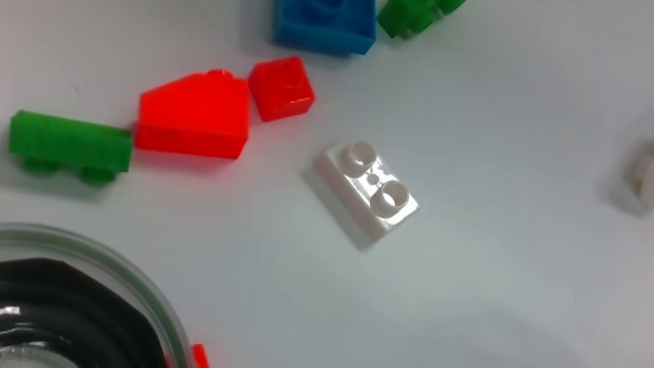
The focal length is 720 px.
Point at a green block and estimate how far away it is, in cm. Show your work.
Pixel: (48, 141)
Endpoints: (10, 138), (130, 159)
Size in the image = √((130 − 10)² + (159 − 138)²) = 122 px
Actual size ≈ 3.1 cm
Depth = focal length × actual size ÷ size in the image = 720 × 3.1 ÷ 122 = 18.3 cm
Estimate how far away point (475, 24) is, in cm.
25.9
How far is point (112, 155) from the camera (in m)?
0.20
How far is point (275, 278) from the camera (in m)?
0.21
